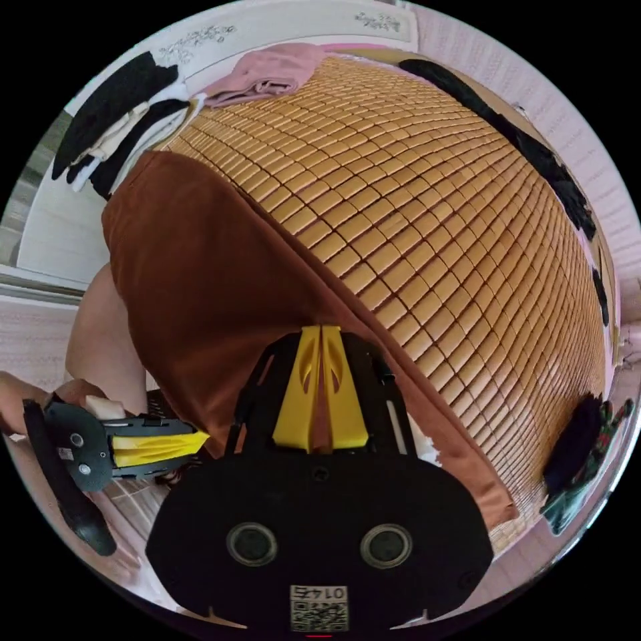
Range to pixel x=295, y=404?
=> Roughly 7.0 cm.
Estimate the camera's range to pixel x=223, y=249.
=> I'd estimate 17.5 cm.
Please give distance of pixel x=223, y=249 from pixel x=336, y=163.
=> Close to 19.0 cm.
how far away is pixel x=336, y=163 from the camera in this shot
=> About 19.8 cm from the camera.
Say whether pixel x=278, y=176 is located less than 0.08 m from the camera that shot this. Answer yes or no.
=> No.
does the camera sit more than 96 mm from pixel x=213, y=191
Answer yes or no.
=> Yes.
